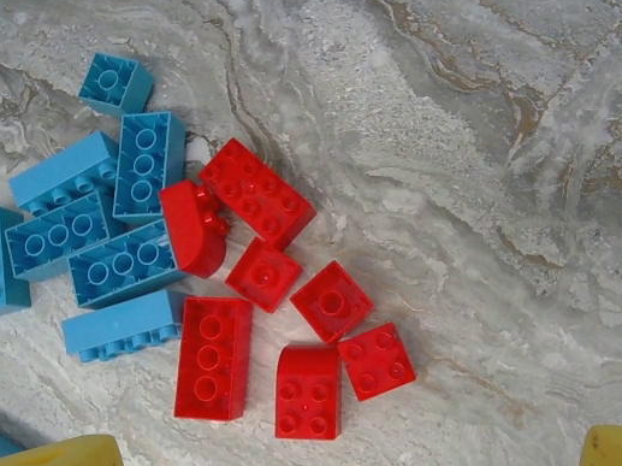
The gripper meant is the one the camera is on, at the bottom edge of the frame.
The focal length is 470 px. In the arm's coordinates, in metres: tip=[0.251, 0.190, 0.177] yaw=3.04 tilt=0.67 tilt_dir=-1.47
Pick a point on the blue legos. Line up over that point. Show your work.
Blue legos: at (117, 263)
Going straight down, the gripper lands at: (400, 404)
Gap right in the image ≈ -0.156 m
Gap up in the image ≈ 0.081 m
Image right, in the arm's axes = (cos(yaw), sin(yaw)) = (cos(3.04), sin(3.04)) = (-0.995, 0.101)
Image up, in the arm's axes = (-sin(yaw), cos(yaw)) = (-0.101, -0.995)
Move = gap right × image right + gap up × image up = -0.156 × (-0.995, 0.101) + 0.081 × (-0.101, -0.995) = (0.147, -0.096) m
New position = tip + move = (0.251, 0.190) + (0.147, -0.096) = (0.398, 0.094) m
Length of the move = √(0.147² + (-0.096)²) = 0.176 m
Lined up before moving (within 0.02 m)? 0.176 ≥ 0.02, so no
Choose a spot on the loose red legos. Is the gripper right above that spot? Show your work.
Loose red legos: at (214, 357)
Going straight down, the gripper lands at: (400, 404)
Gap right in the image ≈ -0.097 m
Gap up in the image ≈ 0.026 m
Image right, in the arm's axes = (cos(yaw), sin(yaw)) = (cos(3.04), sin(3.04)) = (-0.995, 0.101)
Image up, in the arm's axes = (-sin(yaw), cos(yaw)) = (-0.101, -0.995)
Move = gap right × image right + gap up × image up = -0.097 × (-0.995, 0.101) + 0.026 × (-0.101, -0.995) = (0.094, -0.036) m
New position = tip + move = (0.251, 0.190) + (0.094, -0.036) = (0.345, 0.154) m
Length of the move = √(0.094² + (-0.036)²) = 0.101 m
Lined up (within 0.02 m)? 0.101 ≥ 0.02, so no
